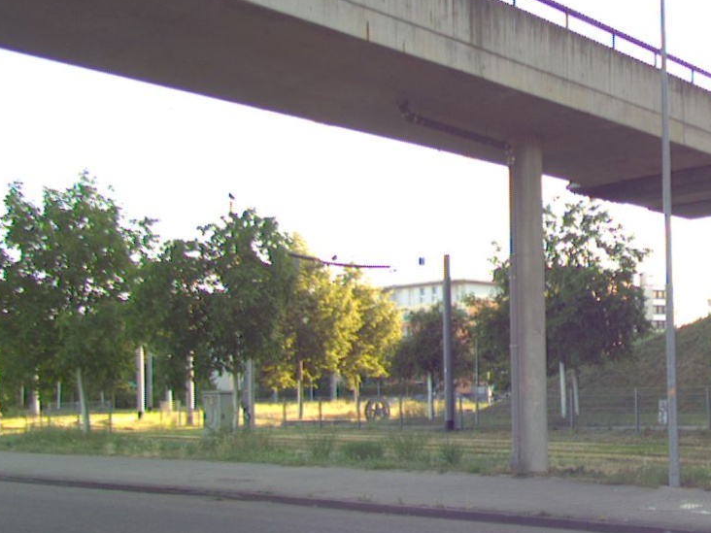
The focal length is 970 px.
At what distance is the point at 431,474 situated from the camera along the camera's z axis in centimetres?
1707

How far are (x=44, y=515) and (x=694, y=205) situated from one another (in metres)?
16.2

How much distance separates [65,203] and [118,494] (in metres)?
14.7

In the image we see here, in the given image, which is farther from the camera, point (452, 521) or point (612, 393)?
point (612, 393)

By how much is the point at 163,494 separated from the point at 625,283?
2106 cm

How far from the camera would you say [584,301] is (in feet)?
107

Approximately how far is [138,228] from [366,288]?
30697 mm

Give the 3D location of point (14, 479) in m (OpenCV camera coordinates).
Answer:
(-6.37, 4.00, 19.77)

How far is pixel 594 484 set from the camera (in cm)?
1430

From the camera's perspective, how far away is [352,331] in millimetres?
55397

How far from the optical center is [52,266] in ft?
98.4

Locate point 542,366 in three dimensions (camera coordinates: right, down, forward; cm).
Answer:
(332, 170, 1695)

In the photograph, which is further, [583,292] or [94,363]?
[583,292]

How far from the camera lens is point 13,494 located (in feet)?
56.9

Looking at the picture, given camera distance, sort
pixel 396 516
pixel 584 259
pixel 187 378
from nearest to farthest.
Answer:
pixel 396 516
pixel 187 378
pixel 584 259

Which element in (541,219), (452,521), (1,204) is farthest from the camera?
(1,204)

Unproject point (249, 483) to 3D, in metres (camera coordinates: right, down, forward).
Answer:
(-1.80, 3.67, 17.21)

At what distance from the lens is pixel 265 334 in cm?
2522

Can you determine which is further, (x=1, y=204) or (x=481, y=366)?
(x=481, y=366)

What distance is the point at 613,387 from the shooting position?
139 ft

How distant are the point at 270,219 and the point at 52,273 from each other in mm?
8596

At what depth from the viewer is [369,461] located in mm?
19017

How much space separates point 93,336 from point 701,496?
19632 millimetres
